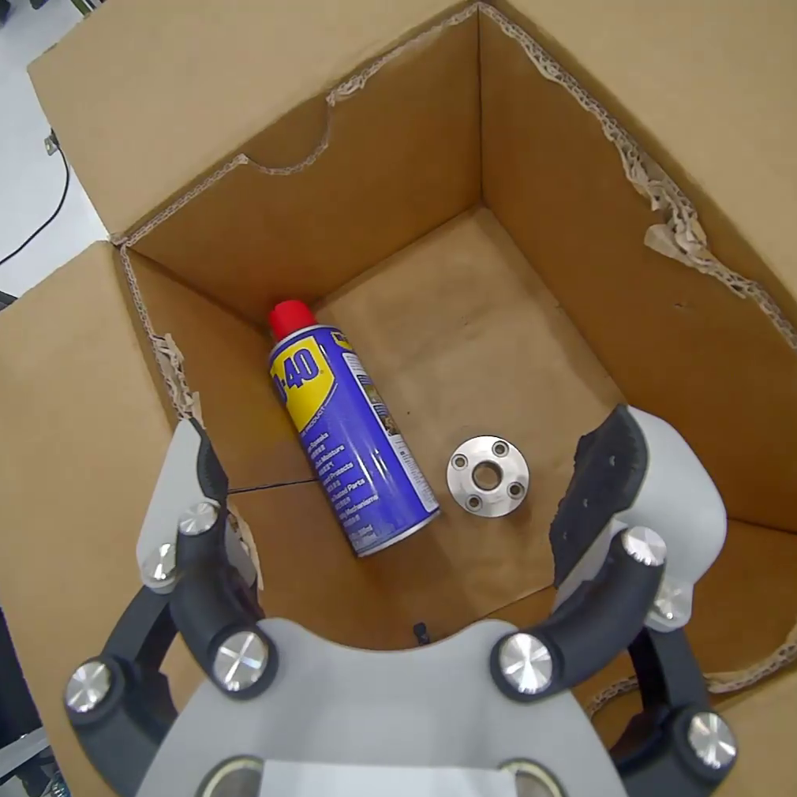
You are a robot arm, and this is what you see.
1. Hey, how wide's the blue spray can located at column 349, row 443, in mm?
62 millimetres
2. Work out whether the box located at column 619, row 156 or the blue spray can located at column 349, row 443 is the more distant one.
the blue spray can
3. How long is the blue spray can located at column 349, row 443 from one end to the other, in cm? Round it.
19 centimetres
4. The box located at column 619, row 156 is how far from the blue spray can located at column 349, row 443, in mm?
206 millimetres
